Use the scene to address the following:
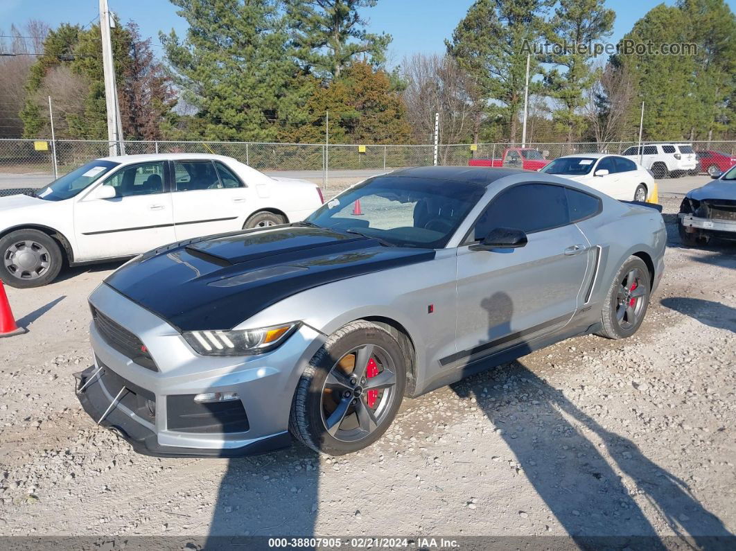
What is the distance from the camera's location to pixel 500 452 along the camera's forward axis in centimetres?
348

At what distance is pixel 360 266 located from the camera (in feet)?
11.3

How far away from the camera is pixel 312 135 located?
137 ft

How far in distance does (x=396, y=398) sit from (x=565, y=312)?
1780 mm

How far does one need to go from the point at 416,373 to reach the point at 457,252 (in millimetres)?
840

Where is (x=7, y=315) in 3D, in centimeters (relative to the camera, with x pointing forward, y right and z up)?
(541, -336, -37)

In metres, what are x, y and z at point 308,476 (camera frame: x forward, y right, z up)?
(3.23, -0.33, -1.12)

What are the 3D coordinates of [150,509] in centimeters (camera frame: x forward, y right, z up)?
(293, -110, -118)

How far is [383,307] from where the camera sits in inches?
131

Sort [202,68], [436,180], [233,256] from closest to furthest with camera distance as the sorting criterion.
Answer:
[233,256] < [436,180] < [202,68]

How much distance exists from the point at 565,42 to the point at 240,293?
1969 inches

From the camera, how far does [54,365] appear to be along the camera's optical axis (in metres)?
4.72

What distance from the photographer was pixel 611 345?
525cm

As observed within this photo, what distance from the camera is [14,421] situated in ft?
12.6

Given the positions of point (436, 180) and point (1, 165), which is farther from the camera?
point (1, 165)

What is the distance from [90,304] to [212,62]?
126 feet

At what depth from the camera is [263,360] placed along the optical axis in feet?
9.61

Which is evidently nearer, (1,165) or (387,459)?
(387,459)

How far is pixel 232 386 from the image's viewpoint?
2.89 metres

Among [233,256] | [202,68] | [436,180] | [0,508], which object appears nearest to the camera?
[0,508]

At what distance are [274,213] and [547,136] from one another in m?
44.3

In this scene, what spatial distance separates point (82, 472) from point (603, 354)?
161 inches

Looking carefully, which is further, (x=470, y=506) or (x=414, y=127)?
(x=414, y=127)
